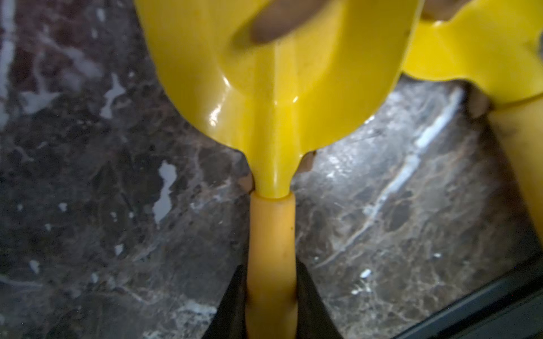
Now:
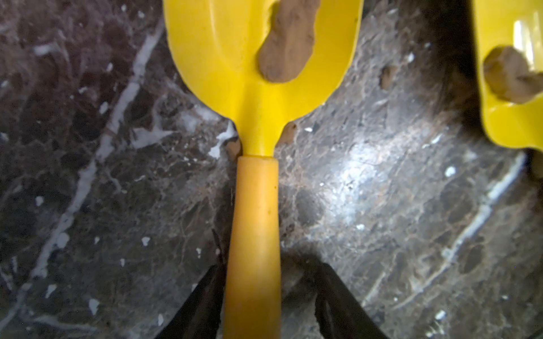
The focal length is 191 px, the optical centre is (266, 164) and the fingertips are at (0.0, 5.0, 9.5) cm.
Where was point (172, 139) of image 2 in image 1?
[61, 102]
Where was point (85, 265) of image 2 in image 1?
[16, 230]
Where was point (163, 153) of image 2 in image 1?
[57, 117]
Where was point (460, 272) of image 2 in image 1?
[385, 230]
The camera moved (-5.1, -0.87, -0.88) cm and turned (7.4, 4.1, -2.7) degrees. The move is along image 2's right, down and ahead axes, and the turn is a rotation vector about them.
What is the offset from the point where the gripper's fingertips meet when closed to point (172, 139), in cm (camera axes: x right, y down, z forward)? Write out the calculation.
In image 1: (61, 102)
Lens distortion: small
Corrected for the turn = (61, 102) rotated by (-7.4, -4.1, 2.7) degrees = (41, 114)
Shift in x = 41 - 172 = -131 px
Pixels from centre = 41 - 266 = -225 px
Depth = (focal length × move right - pixels from centre × move ahead) / shift = (191 × (-5.1) - (-225) × (-0.88)) / (-131) = (-974.1 - 198) / (-131) = -1172.1 / (-131) = 8.9 cm
Right of the camera = (x - centre x) × depth / focal length = (172 - 266) × 8.9 / 191 = -4.4 cm
Down from the camera = (y - centre y) × depth / focal length = (139 - 164) × 8.9 / 191 = -1.2 cm
From the fingertips = (right, down, depth) - fingertips = (-4.4, -1.2, 8.9) - (0.0, 5.0, 9.5) = (-4.4, -6.2, -0.6) cm
Would the fingertips close on that exact spot? no
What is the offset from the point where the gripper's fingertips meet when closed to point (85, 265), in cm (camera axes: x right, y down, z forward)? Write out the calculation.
In image 1: (16, 230)
Lens distortion: small
Corrected for the turn = (16, 230) rotated by (-7.4, -4.1, 2.7) degrees = (-45, 254)
Shift in x = -45 - 85 = -130 px
Pixels from centre = -45 - 266 = -311 px
Depth = (focal length × move right - pixels from centre × move ahead) / shift = (191 × (-5.1) - (-311) × (-0.88)) / (-130) = (-974.1 - 273.68) / (-130) = -1247.78 / (-130) = 9.6 cm
Right of the camera ≈ -9.2 cm
Down from the camera ≈ 4.8 cm
From the fingertips = (right, down, depth) - fingertips = (-9.2, 4.8, 9.6) - (0.0, 5.0, 9.5) = (-9.2, -0.2, 0.1) cm
Would the fingertips close on that exact spot? no
